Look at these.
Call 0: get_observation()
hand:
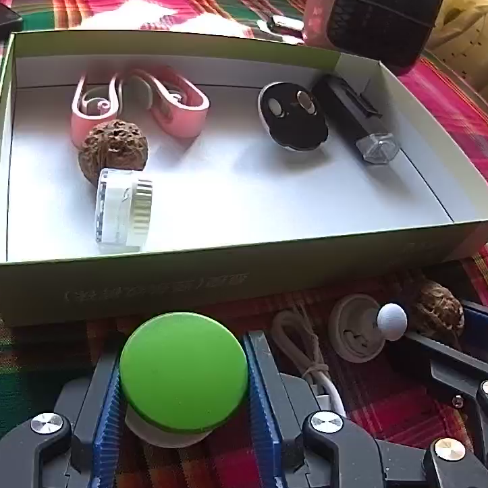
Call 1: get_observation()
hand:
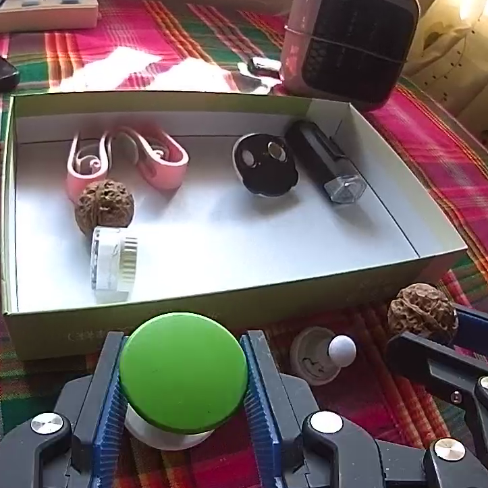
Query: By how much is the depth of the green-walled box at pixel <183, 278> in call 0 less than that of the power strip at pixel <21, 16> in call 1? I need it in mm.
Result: 224 millimeters
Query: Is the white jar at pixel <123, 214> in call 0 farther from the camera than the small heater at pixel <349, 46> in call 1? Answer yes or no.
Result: no
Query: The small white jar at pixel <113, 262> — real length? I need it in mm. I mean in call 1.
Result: 26 millimeters
